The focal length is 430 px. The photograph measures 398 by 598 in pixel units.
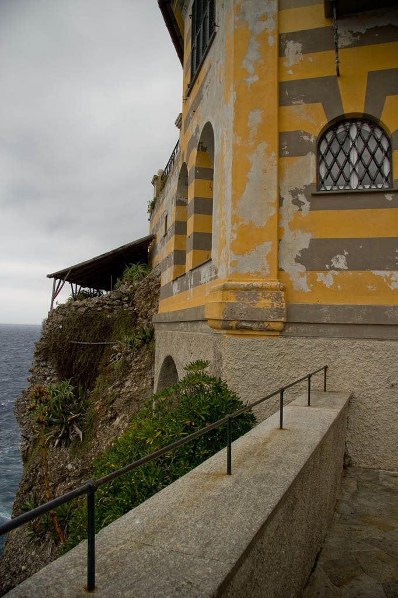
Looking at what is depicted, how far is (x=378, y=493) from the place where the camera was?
181 inches

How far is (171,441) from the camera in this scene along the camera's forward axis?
175 inches

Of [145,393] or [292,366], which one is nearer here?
[292,366]

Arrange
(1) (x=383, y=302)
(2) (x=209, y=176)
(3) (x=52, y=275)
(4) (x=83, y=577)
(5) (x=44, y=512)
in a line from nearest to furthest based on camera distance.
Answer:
1. (5) (x=44, y=512)
2. (4) (x=83, y=577)
3. (1) (x=383, y=302)
4. (2) (x=209, y=176)
5. (3) (x=52, y=275)

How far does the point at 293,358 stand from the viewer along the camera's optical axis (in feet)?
18.5

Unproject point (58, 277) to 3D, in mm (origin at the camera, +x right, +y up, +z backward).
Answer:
(-5314, 803, -16094)

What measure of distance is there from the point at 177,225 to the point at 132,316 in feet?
13.7

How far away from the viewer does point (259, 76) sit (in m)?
6.03

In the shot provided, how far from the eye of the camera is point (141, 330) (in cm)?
1326

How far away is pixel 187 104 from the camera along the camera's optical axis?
30.5ft

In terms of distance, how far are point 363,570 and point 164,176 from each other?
44.7 feet

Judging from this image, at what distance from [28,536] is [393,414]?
9.59 m

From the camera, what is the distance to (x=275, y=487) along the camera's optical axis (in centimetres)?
255

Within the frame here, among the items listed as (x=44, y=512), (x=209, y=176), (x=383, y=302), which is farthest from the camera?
(x=209, y=176)

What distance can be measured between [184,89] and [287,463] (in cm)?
917

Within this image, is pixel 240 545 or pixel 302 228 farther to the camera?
pixel 302 228

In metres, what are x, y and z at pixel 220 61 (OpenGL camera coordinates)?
(0.34, 3.84, -6.90)

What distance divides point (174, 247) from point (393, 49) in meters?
6.52

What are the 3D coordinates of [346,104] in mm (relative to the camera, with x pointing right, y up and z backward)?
(2015, 2650, -5812)

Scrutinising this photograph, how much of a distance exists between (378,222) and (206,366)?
291 cm

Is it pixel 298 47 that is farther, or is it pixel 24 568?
pixel 24 568

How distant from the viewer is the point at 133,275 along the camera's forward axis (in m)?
15.2

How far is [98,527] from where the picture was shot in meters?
4.27
